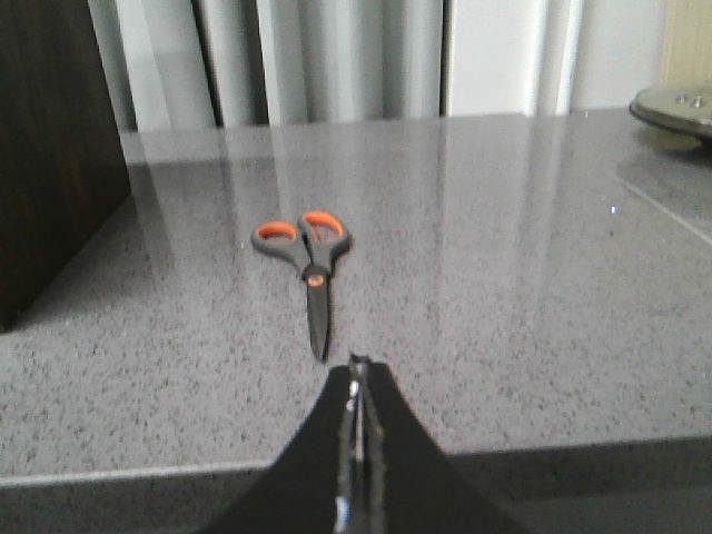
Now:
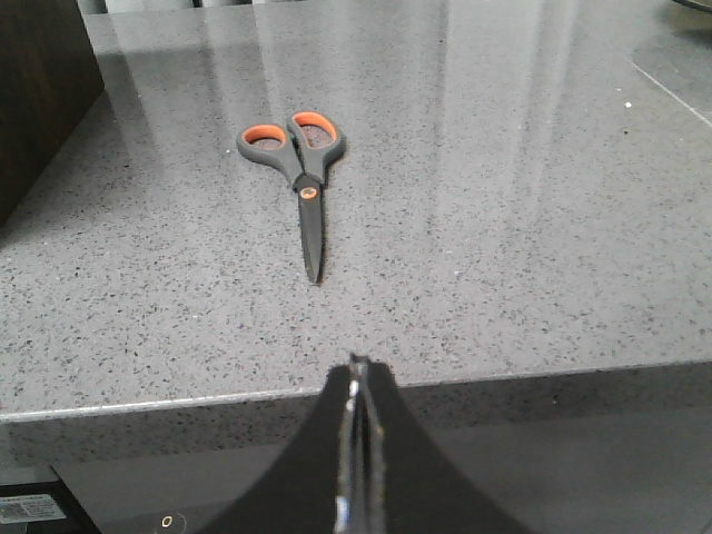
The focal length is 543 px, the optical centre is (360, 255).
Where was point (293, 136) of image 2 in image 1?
[303, 232]
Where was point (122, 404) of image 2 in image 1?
[131, 471]
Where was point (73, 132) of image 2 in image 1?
[101, 229]
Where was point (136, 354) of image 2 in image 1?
[146, 424]
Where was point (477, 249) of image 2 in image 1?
[475, 332]
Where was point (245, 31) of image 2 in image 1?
[262, 147]
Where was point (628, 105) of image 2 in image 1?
[612, 210]
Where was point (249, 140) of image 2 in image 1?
[262, 236]
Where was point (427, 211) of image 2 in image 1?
[427, 298]
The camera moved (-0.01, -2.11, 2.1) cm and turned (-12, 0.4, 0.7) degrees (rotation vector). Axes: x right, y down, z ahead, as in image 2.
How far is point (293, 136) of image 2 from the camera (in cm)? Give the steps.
Same point in image 1: (303, 232)
Lens distortion: small
Corrected for the turn = (303, 232) rotated by (12, -0.4, -0.7) degrees = (296, 116)
Parallax in y = 116 - 136 = -20 px
Pixels from centre = 116 - 255 = -139 px
Depth = (focal length * move down - pixels from centre * move ahead) / parallax = (543 * (-2.11) - (-139) * 2.1) / (-20) = (-1145.73 - (-291.9)) / (-20) = -853.83 / (-20) = 42.7 cm
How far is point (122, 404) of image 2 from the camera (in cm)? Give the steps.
Same point in image 1: (131, 471)
Lens distortion: small
Corrected for the turn = (131, 471) rotated by (12, -0.4, -0.7) degrees = (142, 351)
Parallax in y = 351 - 404 = -53 px
Pixels from centre = 351 - 255 = 96 px
Depth = (focal length * move down - pixels from centre * move ahead) / parallax = (543 * (-2.11) - 96 * 2.1) / (-53) = (-1145.73 - 201.6) / (-53) = -1347.33 / (-53) = 25.4 cm
